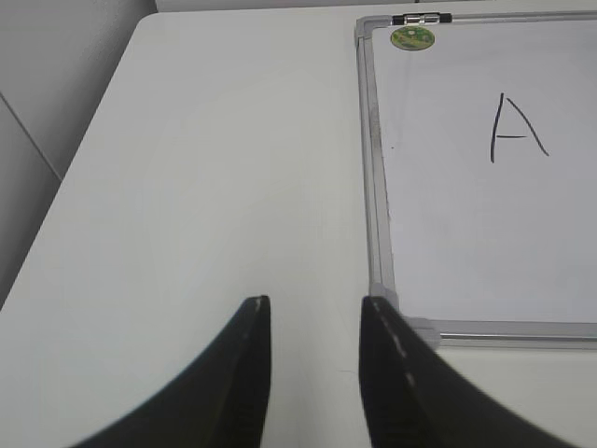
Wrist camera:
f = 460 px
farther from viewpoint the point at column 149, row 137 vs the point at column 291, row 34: the point at column 291, row 34
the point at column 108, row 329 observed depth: 36.4 cm
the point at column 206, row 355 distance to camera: 8.8 cm
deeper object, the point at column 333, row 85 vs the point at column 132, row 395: the point at column 333, row 85
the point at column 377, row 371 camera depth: 9.5 cm
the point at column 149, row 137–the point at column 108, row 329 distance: 22.4 cm
